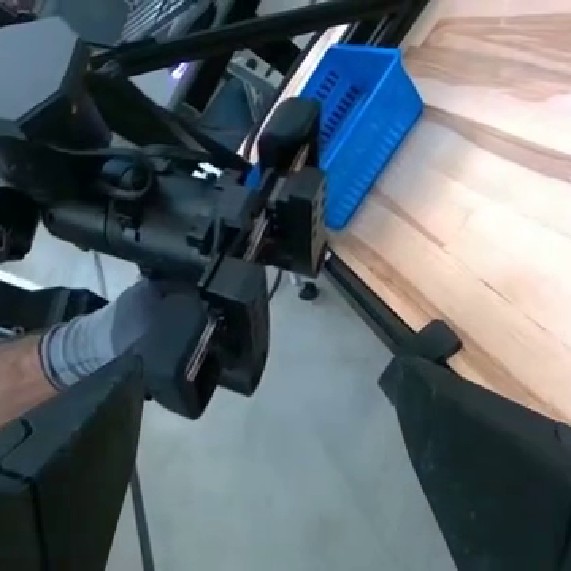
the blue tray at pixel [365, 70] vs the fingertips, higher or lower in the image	higher
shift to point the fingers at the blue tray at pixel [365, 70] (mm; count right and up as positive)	115, 75
